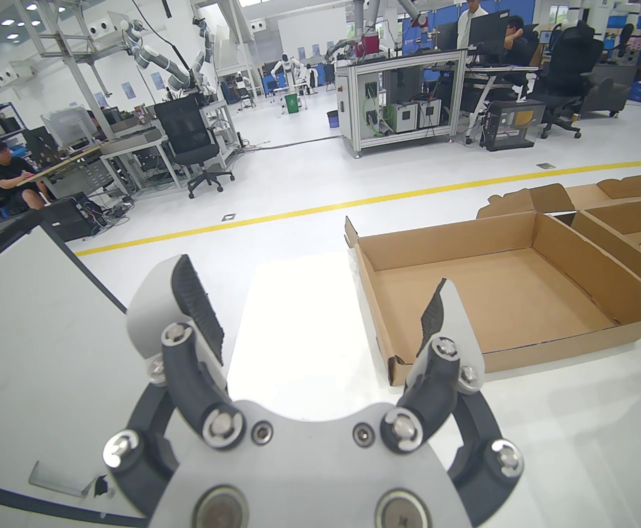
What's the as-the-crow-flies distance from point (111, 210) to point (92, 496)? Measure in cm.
368 centimetres
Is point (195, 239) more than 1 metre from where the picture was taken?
Yep.
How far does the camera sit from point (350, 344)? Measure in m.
Point (350, 344) sits about 0.34 metres away.
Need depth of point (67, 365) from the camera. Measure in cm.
That's 40 centimetres.
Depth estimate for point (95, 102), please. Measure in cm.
Point (95, 102) sits about 317 centimetres away.
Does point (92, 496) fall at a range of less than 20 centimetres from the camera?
Nope.
